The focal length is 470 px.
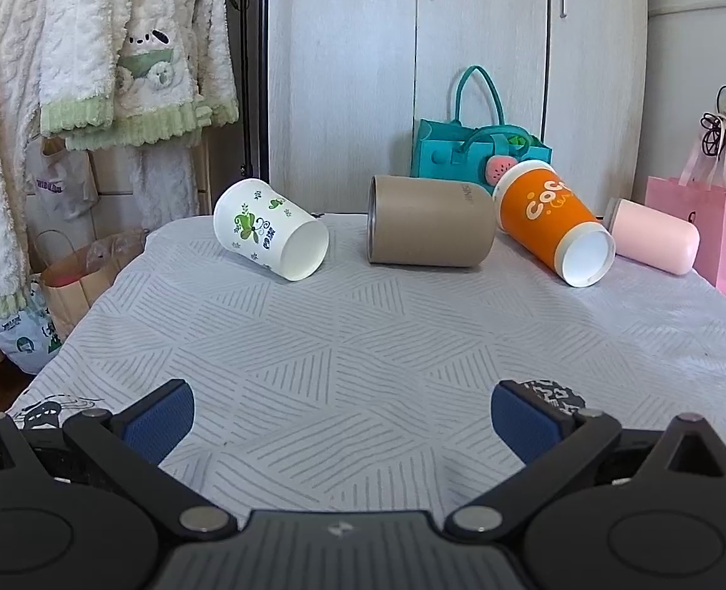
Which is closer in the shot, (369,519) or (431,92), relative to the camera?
(369,519)

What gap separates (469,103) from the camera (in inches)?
40.79

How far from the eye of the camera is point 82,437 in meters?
0.077

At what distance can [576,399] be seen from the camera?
25.1cm

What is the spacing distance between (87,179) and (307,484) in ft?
4.041

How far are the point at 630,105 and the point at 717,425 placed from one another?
119.5 cm

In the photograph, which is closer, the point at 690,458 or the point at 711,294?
the point at 690,458

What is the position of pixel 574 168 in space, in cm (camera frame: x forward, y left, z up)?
(115.4, -58.6, 34.0)

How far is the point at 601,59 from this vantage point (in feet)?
3.350

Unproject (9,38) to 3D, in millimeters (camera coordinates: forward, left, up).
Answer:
(579, 655, 477)

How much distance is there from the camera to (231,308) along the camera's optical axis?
32.8 cm

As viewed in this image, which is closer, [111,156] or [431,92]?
[431,92]

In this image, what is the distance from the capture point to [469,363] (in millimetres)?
281

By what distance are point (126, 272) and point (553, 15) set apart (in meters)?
1.148

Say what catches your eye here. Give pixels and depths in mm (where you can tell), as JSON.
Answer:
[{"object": "orange cup", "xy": [554, 224], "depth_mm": 392}, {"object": "rack", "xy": [246, 46]}, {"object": "pink cup", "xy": [655, 237], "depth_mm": 431}, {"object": "teal bag", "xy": [476, 156], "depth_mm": 901}, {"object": "brown cup", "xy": [430, 231], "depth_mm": 375}, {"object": "grey patterned cloth", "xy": [382, 340], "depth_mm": 301}]

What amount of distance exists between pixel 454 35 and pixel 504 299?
0.869 metres

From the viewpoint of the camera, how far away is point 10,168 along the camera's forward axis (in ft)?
2.233

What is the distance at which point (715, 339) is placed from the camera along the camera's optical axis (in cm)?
31.3
